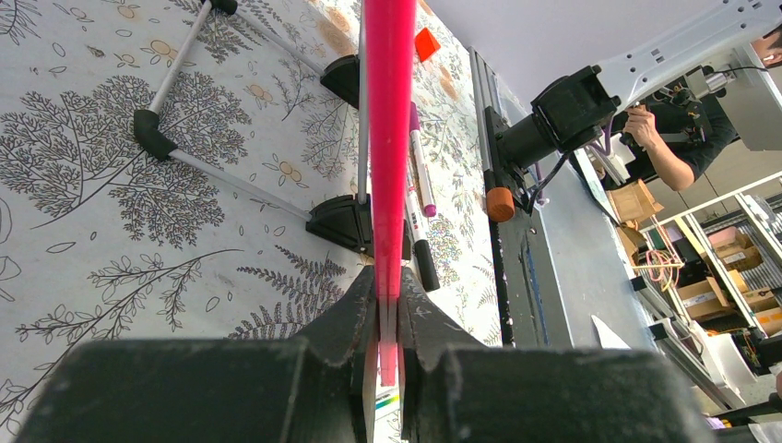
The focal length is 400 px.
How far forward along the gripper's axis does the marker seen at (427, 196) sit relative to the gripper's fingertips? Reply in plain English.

The approach-axis offset between the TCP and the marker seen at (427, 196) is 16.7 cm.

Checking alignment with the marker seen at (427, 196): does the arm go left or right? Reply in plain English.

Measured against the claw, the marker seen at (427, 196) lies right.

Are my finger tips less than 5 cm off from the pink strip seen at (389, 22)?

no

